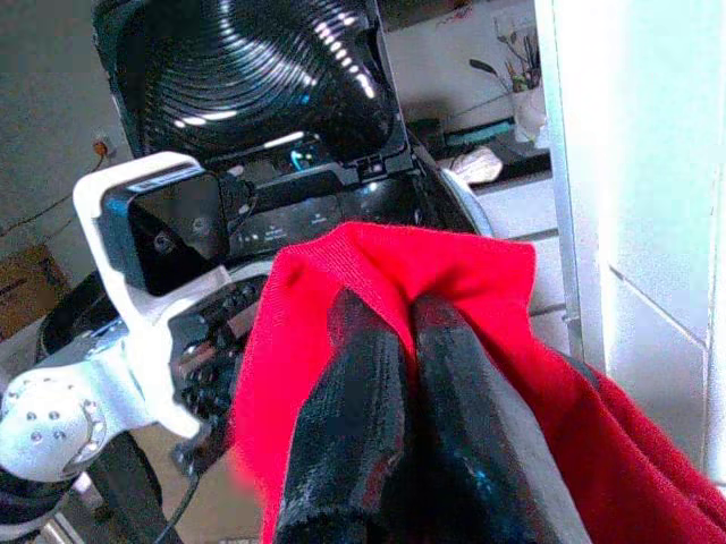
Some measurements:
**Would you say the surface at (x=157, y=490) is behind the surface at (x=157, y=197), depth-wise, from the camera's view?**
Yes.

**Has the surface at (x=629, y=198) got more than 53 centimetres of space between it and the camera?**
No.

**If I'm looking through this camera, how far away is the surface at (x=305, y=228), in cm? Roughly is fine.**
76

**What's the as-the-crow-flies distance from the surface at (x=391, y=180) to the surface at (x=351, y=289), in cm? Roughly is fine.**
67

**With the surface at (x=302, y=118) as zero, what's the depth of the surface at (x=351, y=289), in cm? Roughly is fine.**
-60

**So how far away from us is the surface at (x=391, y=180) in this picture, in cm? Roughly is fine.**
74

